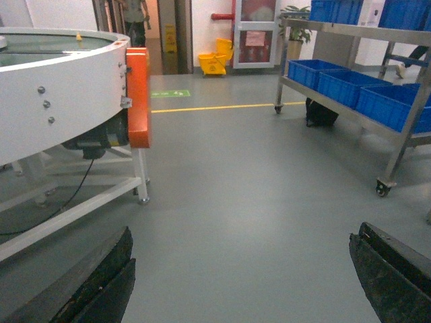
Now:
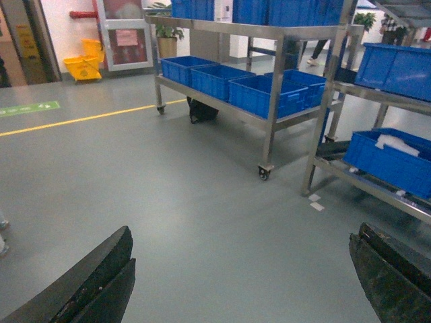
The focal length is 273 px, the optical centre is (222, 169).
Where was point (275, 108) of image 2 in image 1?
[413, 121]
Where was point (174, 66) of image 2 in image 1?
[302, 68]
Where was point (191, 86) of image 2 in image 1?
[316, 89]
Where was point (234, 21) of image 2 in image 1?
[380, 25]
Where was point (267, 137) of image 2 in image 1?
[395, 152]
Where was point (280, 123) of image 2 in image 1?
[414, 139]
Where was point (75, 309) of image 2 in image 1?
on the gripper
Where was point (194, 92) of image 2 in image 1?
[319, 95]
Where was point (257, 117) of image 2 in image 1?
[388, 129]
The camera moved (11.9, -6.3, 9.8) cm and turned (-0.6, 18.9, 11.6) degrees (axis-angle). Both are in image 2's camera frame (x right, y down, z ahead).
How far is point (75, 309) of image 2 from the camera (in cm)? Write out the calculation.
In image 1: it moves with the camera, so can't triangulate
Depth by eye ≈ 7.1 cm
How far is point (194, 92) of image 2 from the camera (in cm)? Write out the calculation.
In image 1: (319, 95)
Lens distortion: small
With the camera's turn undone = (319, 95) rotated by (0.6, -18.9, -11.6) degrees = (210, 87)
Disparity in x = 210 - 194 = 16 px
Pixels from centre = 210 - 222 = -12 px
Depth = (focal length * move right - pixels from centre * move ahead) / disparity = (273 * 11.9 - (-12) * 9.8) / 16 = (3248.7 - (-117.6)) / 16 = 3366.3 / 16 = 210.4 cm
